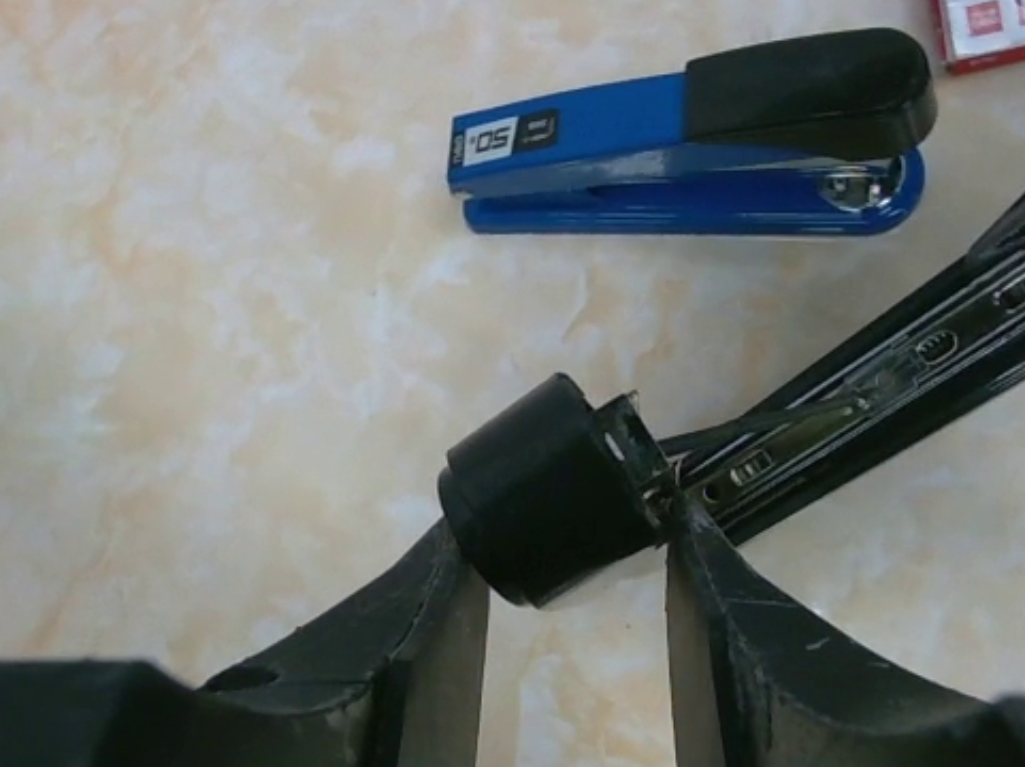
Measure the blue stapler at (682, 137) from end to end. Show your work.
Physical size ≈ 14.3 cm
Endpoints: (451, 145), (930, 129)
Size in pixels = √((930 - 451)² + (145 - 129)²) = 479 px
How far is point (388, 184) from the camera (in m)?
0.31
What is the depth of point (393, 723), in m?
0.07
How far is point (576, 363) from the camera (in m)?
0.28
